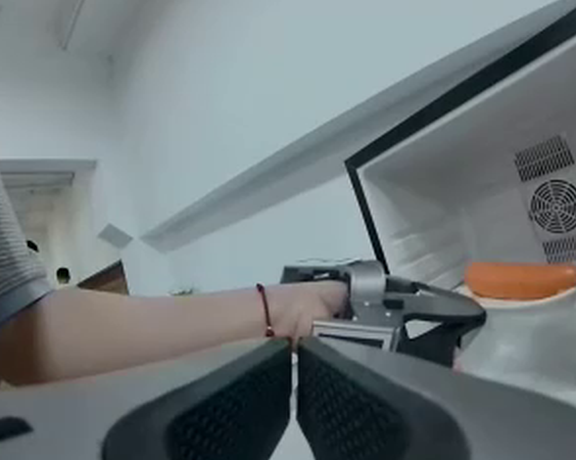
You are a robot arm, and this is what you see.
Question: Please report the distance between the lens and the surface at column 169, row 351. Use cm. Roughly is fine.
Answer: 22 cm

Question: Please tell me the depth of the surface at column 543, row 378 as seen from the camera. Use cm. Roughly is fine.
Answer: 35 cm

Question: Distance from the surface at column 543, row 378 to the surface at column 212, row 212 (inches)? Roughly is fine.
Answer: 60 in

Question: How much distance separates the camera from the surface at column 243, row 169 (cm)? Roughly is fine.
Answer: 122 cm

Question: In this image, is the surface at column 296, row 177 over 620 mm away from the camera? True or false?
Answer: True

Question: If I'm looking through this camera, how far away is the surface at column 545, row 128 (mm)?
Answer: 339 mm

